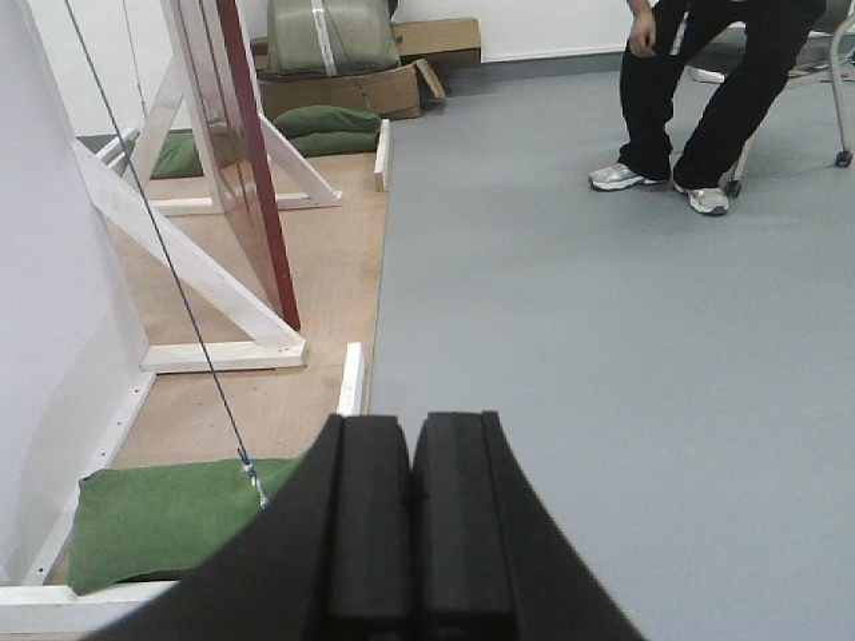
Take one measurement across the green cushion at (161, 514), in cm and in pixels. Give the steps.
Physical span ≈ 17.7 cm
Endpoints: (157, 467), (167, 577)
Apparent span = √((167 - 157)² + (577 - 467)²) = 110 px
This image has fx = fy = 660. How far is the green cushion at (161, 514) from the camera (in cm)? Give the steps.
Depth = focal length · physical span / apparent span = 660 · 17.7 / 110 = 106.2 cm
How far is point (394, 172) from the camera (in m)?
2.73
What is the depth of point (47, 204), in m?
1.26
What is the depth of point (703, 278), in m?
1.86
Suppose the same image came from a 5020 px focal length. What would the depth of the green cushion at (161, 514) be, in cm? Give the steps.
Depth = focal length · physical span / apparent span = 5020 · 17.7 / 110 = 807.8 cm
